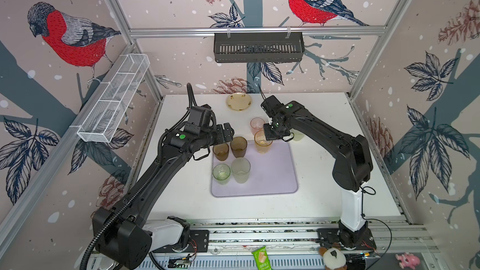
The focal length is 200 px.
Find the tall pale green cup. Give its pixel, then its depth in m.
(241, 170), 0.907 m
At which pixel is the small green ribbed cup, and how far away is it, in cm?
(221, 172), 90.5 cm
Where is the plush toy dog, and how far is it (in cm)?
(334, 258), 68.1 cm
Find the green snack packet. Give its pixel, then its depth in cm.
(261, 257), 70.0 cm
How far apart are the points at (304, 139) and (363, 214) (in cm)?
45.2
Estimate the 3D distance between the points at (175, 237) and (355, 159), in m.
0.572
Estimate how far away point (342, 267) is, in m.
0.672
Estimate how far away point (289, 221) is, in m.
0.811
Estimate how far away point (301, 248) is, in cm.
73.3
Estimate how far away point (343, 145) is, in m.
0.520
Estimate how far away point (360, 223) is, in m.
0.617
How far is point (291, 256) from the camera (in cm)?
71.9
